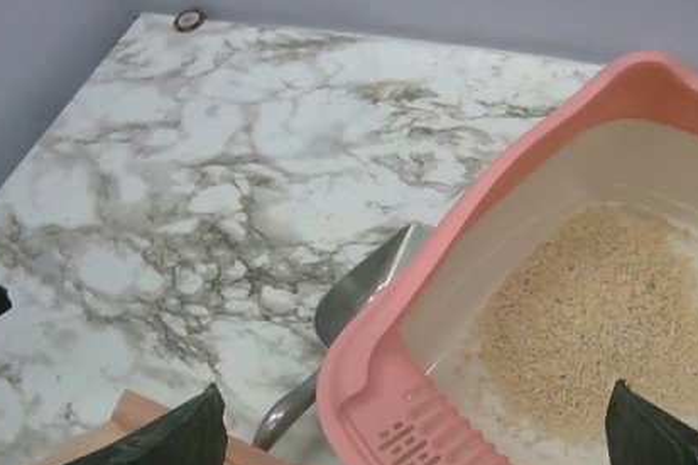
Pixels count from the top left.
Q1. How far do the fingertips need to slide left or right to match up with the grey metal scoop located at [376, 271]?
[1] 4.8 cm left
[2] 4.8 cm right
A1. [1] 4.8 cm left

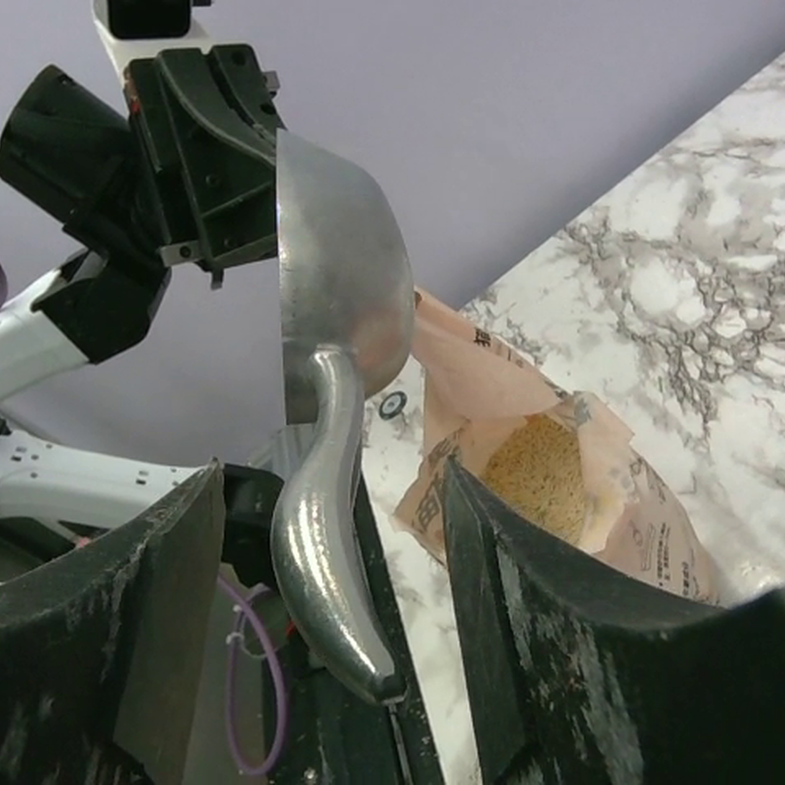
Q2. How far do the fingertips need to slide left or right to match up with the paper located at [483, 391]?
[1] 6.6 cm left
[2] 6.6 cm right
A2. [2] 6.6 cm right

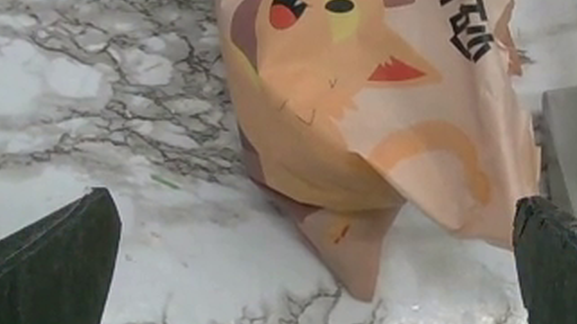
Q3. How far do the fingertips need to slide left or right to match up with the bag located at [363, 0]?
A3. 1.6 cm right.

